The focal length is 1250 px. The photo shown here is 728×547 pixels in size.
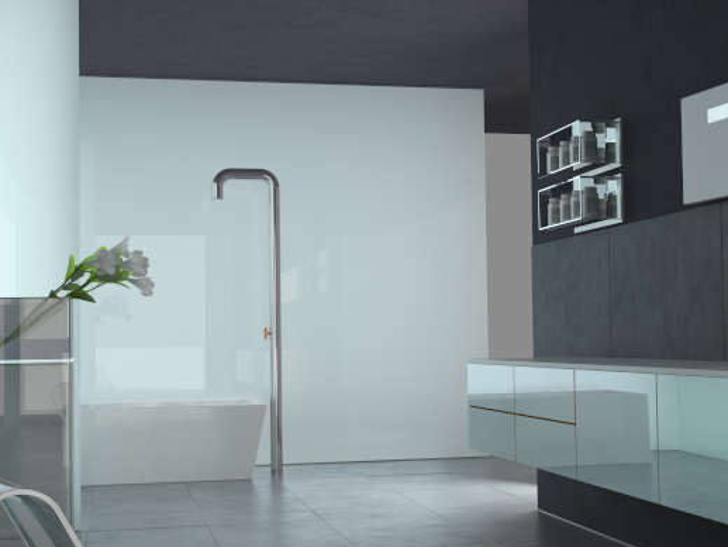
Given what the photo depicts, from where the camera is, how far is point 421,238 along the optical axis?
12646 millimetres

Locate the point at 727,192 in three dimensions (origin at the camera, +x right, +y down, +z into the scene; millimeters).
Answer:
(1709, -381, 5824)

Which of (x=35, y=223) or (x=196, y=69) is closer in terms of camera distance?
(x=35, y=223)

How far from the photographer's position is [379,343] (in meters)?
12.5

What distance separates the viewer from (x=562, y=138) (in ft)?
25.8

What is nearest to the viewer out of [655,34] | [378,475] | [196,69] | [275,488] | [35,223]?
[655,34]

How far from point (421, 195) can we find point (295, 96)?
1608 mm

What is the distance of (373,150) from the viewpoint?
41.3 feet

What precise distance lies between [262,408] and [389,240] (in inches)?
96.1

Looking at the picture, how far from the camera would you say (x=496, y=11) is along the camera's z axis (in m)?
9.87

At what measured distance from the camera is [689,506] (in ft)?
15.7

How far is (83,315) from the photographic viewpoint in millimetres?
11951

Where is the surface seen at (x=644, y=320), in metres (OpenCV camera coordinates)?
(1.57, 0.26, 6.92)

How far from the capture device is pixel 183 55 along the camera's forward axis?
445 inches

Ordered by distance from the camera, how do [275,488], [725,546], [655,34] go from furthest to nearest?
[275,488]
[655,34]
[725,546]

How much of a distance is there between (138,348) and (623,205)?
6140 millimetres

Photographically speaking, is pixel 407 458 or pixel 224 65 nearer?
pixel 224 65

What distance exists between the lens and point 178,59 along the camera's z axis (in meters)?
11.5

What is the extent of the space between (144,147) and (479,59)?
3331 millimetres

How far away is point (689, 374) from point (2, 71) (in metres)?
5.24

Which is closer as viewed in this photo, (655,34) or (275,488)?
(655,34)

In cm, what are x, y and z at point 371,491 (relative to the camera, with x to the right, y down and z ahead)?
(6, 174, 1000)

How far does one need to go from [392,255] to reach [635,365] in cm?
729
